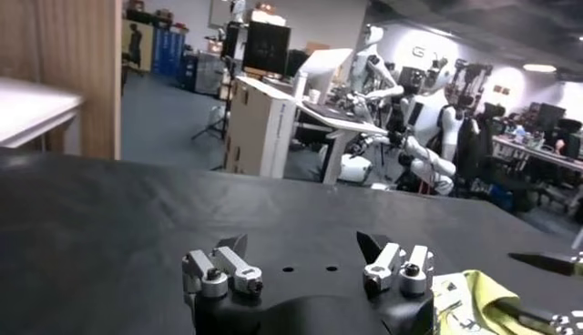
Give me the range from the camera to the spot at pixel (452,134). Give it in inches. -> 76.0
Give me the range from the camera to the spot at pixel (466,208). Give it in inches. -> 29.6
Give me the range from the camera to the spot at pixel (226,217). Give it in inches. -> 17.9
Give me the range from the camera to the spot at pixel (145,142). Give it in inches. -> 114.7
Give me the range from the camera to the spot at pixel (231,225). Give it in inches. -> 17.3
